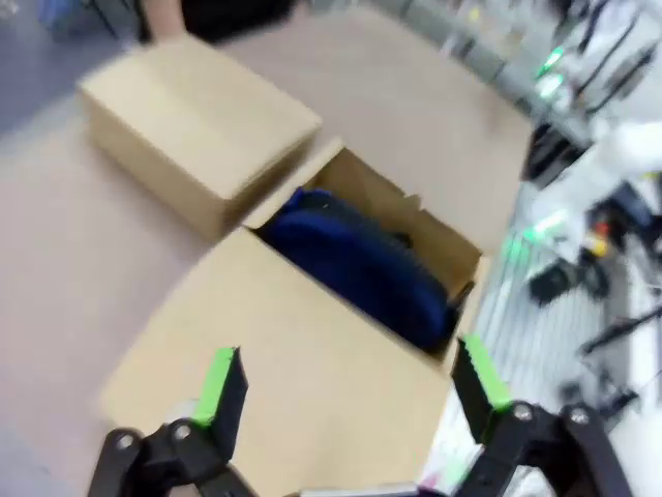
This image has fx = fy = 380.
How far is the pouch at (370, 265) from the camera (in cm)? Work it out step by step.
Real span ≈ 21.4 cm
Edge pixels: (282, 207), (455, 321)
Span in the image = sqrt((455 - 282)^2 + (321 - 207)^2) = 207 px
Depth = focal length * real span / span in the image = 380 * 21.4 / 207 = 39.3 cm
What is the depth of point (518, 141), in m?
0.823
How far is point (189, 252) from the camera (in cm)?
38.9
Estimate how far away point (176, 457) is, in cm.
8.0
